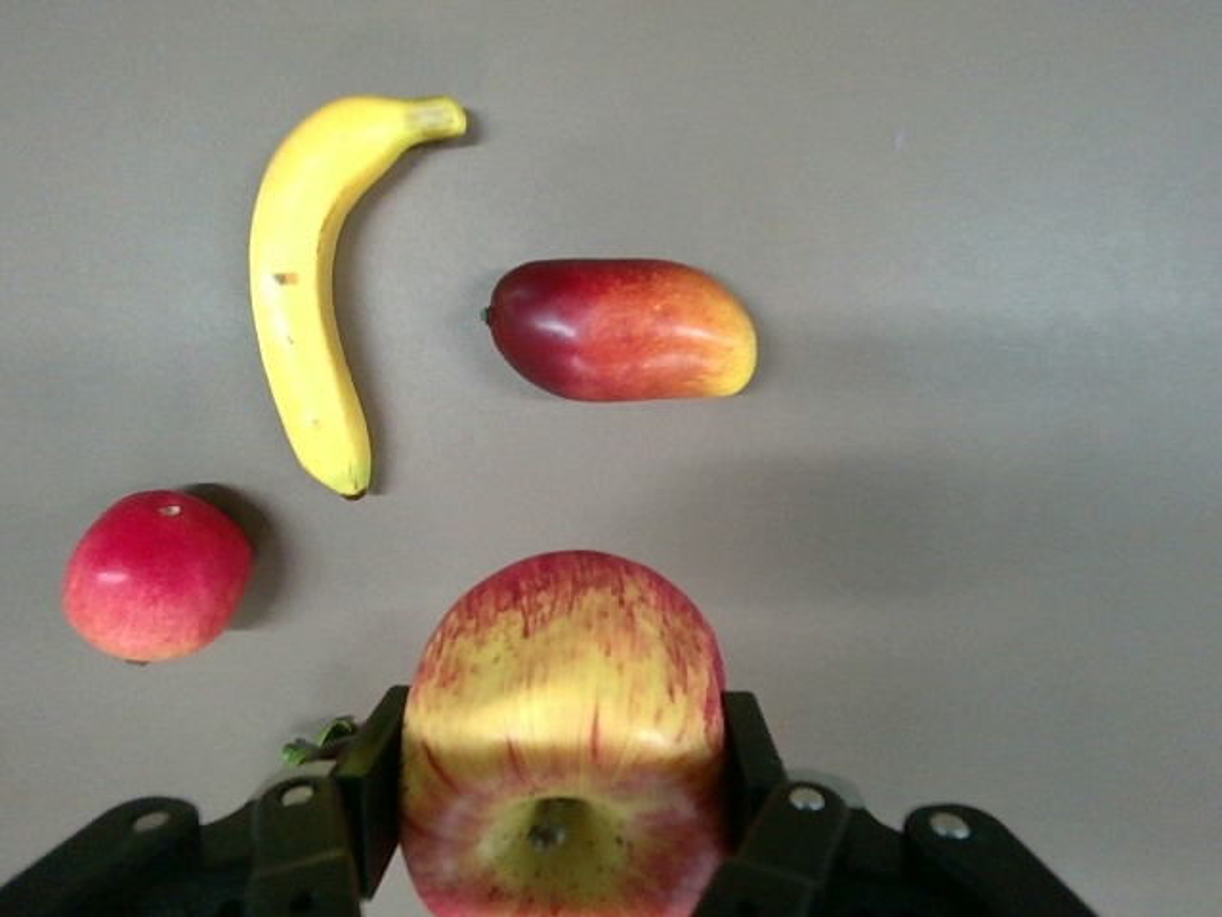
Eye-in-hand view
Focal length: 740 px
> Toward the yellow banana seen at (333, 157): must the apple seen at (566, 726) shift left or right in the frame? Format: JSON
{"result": "left"}
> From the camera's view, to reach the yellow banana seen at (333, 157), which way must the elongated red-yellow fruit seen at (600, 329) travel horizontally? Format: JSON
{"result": "left"}
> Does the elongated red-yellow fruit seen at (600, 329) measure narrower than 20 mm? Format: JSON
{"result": false}
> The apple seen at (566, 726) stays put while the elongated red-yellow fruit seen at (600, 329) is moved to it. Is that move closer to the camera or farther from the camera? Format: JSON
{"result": "closer"}
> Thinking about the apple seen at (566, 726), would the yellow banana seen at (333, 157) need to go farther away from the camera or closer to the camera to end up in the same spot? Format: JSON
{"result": "closer"}
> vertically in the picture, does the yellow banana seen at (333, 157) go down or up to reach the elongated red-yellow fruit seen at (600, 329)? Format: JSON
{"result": "down"}
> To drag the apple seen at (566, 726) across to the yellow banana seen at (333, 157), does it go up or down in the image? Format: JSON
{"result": "up"}
